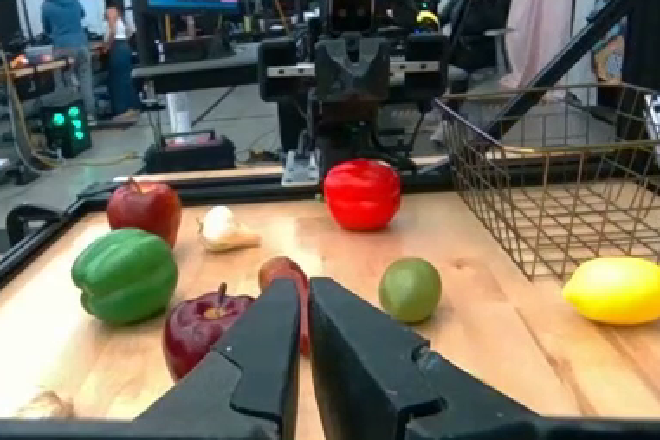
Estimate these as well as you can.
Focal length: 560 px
you're the gripper. is the small green fruit less than 6 inches from your fingertips?
a) Yes
b) No
=> b)
In this picture, the yellow lemon is left of the gripper or right?
a) right
b) left
=> a)
Along the direction of approach, how far does the yellow lemon lie ahead of the tips?
a) 101.2 inches
b) 47.3 inches
c) 10.4 inches
d) 22.1 inches
=> c)
